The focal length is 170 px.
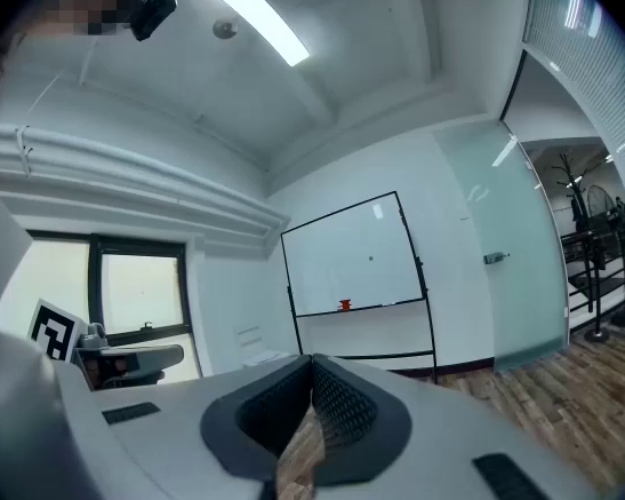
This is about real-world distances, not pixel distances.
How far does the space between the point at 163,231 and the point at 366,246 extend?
73.10 inches

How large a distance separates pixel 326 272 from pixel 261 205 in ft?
3.292

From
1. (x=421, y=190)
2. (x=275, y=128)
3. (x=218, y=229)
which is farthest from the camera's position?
(x=275, y=128)

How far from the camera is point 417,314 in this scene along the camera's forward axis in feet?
4.605

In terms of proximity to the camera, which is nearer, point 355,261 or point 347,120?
point 355,261

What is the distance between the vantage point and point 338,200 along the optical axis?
197.1 cm

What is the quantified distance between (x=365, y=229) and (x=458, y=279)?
3.244 feet

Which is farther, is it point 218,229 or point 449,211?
point 218,229

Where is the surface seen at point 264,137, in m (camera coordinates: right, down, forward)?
(-0.728, -1.732, 2.388)

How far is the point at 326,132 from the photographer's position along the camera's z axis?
226.4 centimetres

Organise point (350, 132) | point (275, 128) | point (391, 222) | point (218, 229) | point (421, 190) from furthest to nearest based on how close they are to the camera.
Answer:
1. point (275, 128)
2. point (350, 132)
3. point (218, 229)
4. point (421, 190)
5. point (391, 222)

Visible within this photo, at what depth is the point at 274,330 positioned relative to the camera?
6.997 ft

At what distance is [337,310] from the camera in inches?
58.32

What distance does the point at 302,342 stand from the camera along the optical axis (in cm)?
196.9

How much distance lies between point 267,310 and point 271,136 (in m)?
2.565

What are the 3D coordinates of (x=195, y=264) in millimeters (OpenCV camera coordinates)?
(-1160, 130, 1522)

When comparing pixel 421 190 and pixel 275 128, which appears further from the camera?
pixel 275 128

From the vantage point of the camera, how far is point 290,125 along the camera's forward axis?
2301 mm

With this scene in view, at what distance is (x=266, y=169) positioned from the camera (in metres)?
2.765

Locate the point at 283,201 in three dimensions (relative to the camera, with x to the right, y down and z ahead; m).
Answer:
(-0.403, -0.683, 2.401)

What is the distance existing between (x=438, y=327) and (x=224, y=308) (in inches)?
84.37

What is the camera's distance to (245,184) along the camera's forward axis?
2.318 meters

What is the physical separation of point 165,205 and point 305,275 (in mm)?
1524
